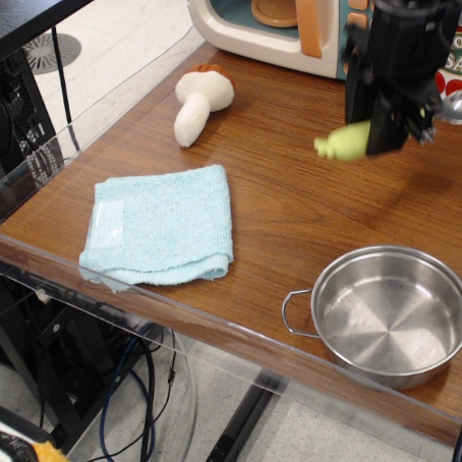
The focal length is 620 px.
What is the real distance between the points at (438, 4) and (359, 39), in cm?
6.5
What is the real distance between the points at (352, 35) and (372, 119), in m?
0.064
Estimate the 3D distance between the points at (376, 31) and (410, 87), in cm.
4.0
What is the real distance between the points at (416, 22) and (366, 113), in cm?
9.0
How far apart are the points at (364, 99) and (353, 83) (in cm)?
1.6
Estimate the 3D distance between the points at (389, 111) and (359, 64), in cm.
4.6
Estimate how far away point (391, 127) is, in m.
0.394
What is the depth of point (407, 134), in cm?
41.9
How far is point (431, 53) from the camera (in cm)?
38.4
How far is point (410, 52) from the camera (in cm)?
37.4
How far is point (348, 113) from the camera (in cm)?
43.5
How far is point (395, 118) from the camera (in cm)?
39.0
